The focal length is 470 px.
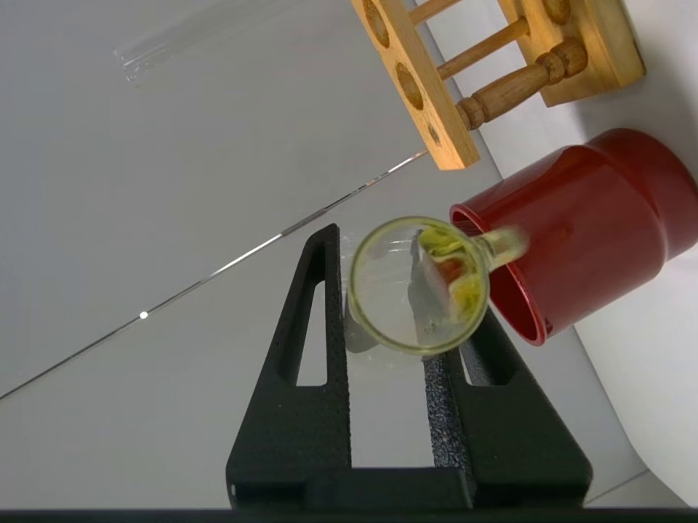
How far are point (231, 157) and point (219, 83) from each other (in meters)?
0.06

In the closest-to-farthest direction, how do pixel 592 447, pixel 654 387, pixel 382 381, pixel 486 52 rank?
1. pixel 486 52
2. pixel 654 387
3. pixel 382 381
4. pixel 592 447

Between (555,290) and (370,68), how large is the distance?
271 mm

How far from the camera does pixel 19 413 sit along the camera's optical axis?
431mm

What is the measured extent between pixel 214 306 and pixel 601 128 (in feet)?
1.08

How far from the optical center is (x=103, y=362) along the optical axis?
0.43m

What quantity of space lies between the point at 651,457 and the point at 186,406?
1.482ft

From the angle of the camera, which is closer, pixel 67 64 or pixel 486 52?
pixel 486 52

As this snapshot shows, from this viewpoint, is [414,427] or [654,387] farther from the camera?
[414,427]

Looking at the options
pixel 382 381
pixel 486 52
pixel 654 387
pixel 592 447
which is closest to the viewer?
pixel 486 52

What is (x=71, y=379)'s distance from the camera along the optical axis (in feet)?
1.40

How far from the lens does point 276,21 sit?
1.251ft

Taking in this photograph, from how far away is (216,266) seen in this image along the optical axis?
41.6 centimetres

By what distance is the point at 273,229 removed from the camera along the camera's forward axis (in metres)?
0.41

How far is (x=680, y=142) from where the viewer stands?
0.20 m

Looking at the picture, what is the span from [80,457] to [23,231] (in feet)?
0.73

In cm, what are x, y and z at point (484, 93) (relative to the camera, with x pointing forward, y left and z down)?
(20.6, -5.9, -7.4)

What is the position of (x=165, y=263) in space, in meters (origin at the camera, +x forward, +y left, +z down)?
(0.411, 0.163, 0.002)

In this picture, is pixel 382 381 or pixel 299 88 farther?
pixel 382 381

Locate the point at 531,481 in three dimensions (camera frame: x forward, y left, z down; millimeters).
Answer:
(66, -26, 31)

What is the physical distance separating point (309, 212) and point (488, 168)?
0.17 meters

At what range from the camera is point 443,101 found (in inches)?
7.62

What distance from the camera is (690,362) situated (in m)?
0.29
